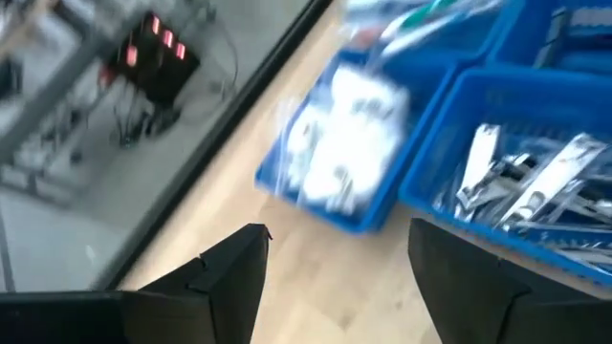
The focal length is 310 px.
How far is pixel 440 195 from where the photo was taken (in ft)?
0.772

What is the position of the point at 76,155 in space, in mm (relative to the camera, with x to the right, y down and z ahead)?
(-1955, -167, 2586)

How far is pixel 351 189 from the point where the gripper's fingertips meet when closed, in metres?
0.111

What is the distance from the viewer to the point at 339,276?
0.827ft

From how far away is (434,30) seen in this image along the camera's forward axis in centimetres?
25.7

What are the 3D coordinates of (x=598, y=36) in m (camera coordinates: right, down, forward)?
(0.228, -0.109, 0.242)

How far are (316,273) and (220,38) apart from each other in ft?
8.287

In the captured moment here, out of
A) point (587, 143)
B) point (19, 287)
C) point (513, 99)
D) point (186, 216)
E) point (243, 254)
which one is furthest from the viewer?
point (19, 287)

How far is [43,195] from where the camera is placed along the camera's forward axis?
2.452 meters

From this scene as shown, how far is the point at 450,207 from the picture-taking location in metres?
0.230

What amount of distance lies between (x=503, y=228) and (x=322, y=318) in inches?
5.77

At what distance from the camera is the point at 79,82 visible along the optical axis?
2434 millimetres

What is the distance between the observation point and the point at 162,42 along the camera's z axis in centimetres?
221.3

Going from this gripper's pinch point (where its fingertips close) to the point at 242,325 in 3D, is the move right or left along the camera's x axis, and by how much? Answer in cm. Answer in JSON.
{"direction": "left", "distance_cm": 2.7}

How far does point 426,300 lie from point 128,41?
8.486ft

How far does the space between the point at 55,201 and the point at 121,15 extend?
4.910 feet

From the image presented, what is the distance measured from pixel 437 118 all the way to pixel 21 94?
2.970 meters

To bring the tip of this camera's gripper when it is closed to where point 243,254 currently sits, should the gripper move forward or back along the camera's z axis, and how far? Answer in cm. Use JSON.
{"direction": "back", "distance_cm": 3.2}

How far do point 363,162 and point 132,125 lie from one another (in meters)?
2.587

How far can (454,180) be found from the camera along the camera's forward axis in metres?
0.239

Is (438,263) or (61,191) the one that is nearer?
(438,263)

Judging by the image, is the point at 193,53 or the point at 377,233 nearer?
the point at 377,233

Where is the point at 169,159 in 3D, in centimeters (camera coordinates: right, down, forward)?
(-87.9, -10.1, 195.2)

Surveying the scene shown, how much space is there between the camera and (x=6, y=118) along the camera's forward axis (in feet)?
7.134

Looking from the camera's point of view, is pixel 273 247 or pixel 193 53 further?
pixel 193 53

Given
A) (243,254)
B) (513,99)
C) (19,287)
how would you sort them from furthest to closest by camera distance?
(19,287) → (513,99) → (243,254)

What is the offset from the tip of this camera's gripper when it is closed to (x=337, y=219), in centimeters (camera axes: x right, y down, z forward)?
(0.9, 1.1, 10.4)
